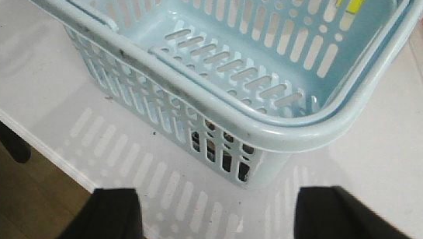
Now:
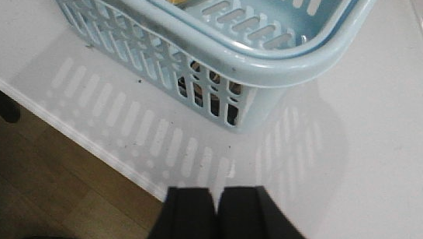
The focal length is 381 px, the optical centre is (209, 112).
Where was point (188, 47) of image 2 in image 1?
[206, 111]
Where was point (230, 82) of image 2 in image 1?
[244, 144]
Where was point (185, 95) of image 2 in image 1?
[198, 149]
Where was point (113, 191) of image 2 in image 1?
hidden
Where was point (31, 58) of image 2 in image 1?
[52, 107]
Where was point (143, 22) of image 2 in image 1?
[166, 86]
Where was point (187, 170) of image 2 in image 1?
[196, 225]
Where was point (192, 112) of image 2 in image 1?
[203, 166]
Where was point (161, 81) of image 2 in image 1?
[175, 135]
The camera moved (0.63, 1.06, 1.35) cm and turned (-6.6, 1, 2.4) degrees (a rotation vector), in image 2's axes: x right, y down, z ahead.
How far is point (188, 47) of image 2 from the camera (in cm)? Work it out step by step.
Same point in image 1: (206, 111)
Lens distortion: small
With the camera's turn undone = (206, 111) rotated by (6.6, -1, -2.4) degrees = (198, 67)
Shift in y = 67 - 47 = 20 px
Pixels from centre = 67 - 112 = -45 px
Depth = (focal length * move down - pixels from centre * move ahead) / shift = (381 * 1.06 - (-45) * 1.35) / 20 = (403.86 - (-60.75)) / 20 = 464.61 / 20 = 23.2 cm
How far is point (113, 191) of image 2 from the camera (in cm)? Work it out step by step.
Same point in image 1: hidden, so can't triangulate
Depth by eye ~ 116.9 cm
